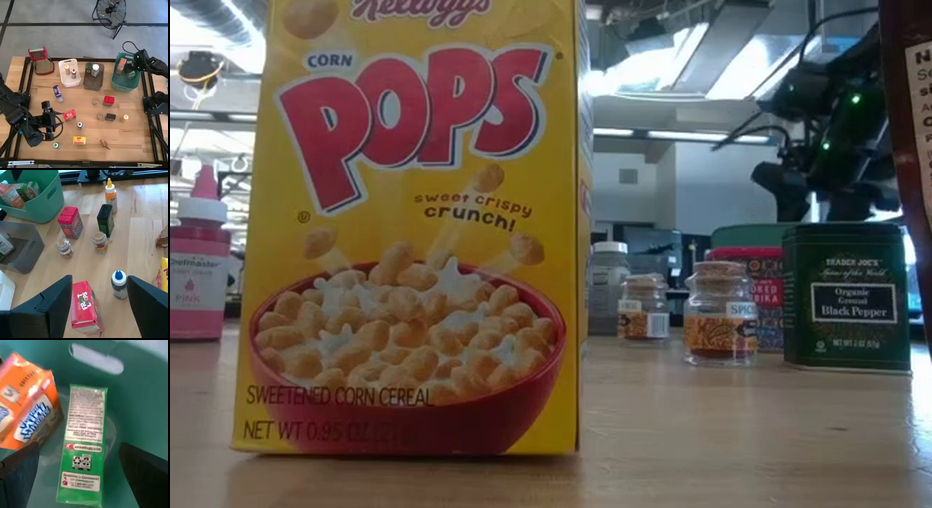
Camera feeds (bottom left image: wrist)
The arm brings its fingertips to the orange box near <11, 410> by translating the gripper 51 millimetres left, 25 millimetres up and 12 millimetres forward.
Depth-wise, along the approach, the green box near <84, 442> lies in front of the fingers by 33 millimetres.
The lateral offset of the green box near <84, 442> from the gripper fingertips is 6 millimetres right.
